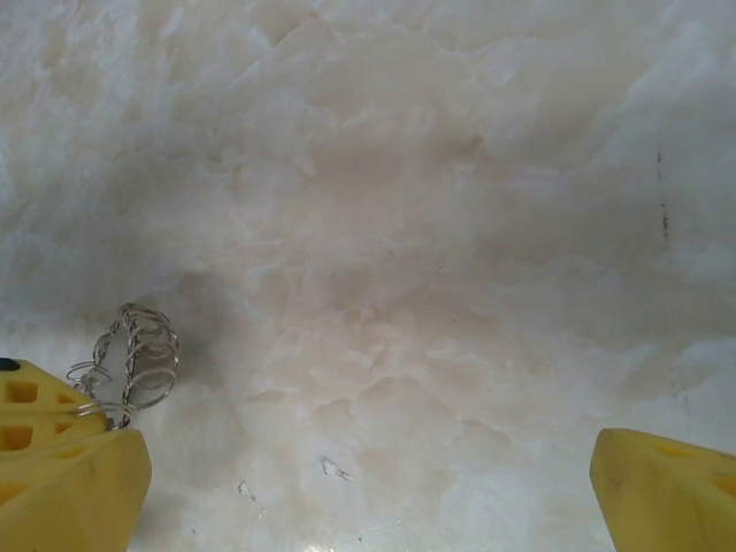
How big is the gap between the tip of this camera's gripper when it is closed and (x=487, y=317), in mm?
102

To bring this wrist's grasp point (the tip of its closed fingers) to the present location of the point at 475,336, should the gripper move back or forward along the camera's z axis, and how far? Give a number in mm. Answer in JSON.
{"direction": "forward", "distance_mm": 89}

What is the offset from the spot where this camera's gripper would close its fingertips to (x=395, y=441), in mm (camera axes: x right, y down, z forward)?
(11, 32, 97)

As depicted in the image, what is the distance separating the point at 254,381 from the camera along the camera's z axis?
23.0 centimetres

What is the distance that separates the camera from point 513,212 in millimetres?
183

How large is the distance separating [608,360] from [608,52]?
0.120 metres

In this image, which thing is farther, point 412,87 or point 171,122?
point 171,122

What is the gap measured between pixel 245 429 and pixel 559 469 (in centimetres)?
14.6

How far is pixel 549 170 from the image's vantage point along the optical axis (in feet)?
0.588

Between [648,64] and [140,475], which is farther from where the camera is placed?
[648,64]

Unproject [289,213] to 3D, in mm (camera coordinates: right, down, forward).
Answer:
(-41, -35, 237)

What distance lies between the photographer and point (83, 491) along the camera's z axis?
7.4 cm

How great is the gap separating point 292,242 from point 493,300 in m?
0.107

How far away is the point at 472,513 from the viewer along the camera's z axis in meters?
0.172

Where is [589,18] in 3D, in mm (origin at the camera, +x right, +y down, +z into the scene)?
(90, -106, 181)

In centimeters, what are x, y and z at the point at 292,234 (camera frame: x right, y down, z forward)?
(-3.9, -2.4, 23.4)

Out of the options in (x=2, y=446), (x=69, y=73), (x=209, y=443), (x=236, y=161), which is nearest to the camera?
(x=2, y=446)

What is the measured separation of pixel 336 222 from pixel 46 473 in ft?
0.543

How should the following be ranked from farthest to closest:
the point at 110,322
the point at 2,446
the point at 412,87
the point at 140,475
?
the point at 110,322 → the point at 412,87 → the point at 2,446 → the point at 140,475

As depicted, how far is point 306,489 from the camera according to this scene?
20.6 centimetres

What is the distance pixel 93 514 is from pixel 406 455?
13.1cm

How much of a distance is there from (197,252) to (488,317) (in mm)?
173

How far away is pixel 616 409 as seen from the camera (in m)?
0.155

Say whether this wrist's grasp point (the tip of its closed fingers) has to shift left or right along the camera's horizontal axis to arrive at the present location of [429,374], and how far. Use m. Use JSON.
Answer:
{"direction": "right", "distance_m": 0.025}

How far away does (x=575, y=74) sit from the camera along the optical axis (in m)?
0.180

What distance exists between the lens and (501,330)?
7.00 inches

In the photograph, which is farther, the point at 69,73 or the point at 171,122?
the point at 69,73
